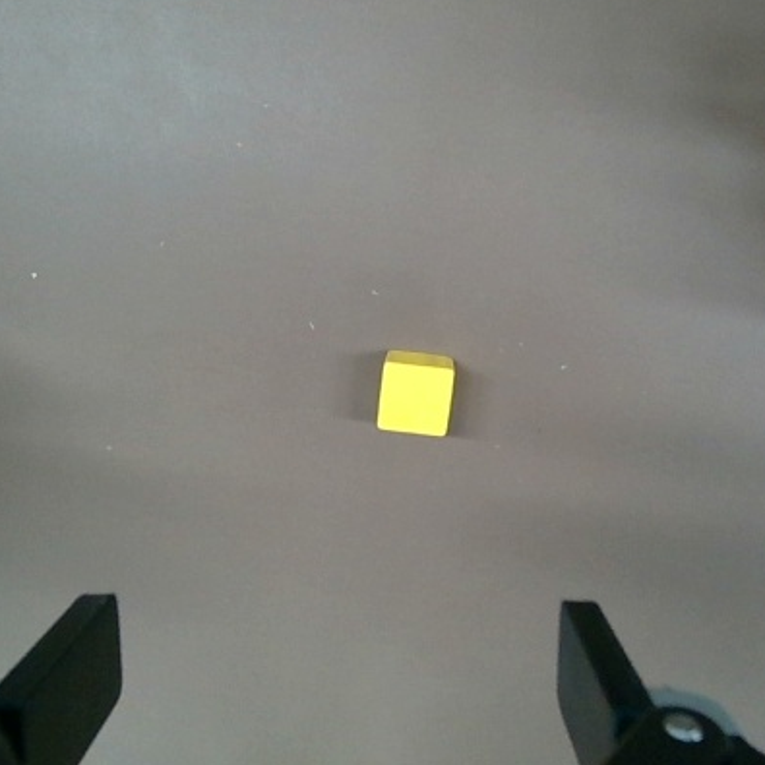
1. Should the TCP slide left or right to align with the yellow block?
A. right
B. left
A
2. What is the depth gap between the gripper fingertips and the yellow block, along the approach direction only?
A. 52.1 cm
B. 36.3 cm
B
